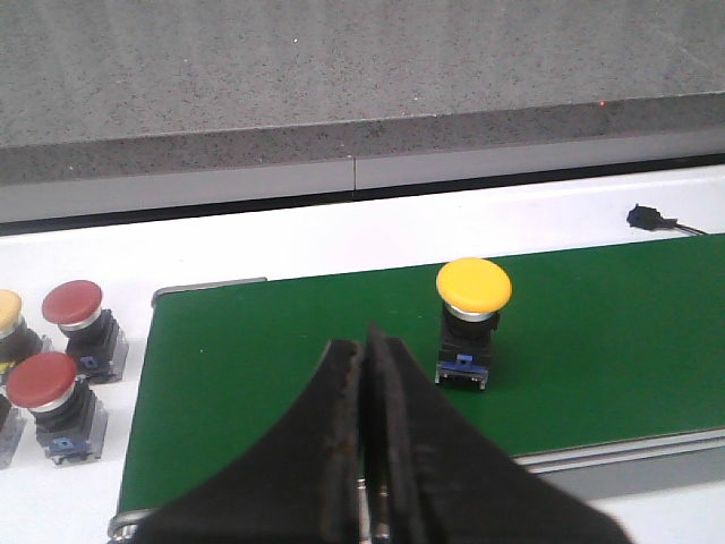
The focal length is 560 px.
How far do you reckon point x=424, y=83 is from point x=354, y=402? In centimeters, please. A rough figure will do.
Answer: Close to 51 cm.
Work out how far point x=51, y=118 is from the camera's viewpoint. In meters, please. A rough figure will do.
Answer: Roughly 0.51 m.
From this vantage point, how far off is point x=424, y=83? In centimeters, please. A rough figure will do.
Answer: It's roughly 56 cm from the lens.
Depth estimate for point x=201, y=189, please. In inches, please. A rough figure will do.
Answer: The camera is 21 in from point x=201, y=189.
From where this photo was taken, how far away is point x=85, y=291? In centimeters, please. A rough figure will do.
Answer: The camera is 38 cm from point x=85, y=291.
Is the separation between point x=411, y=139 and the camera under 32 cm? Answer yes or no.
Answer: No
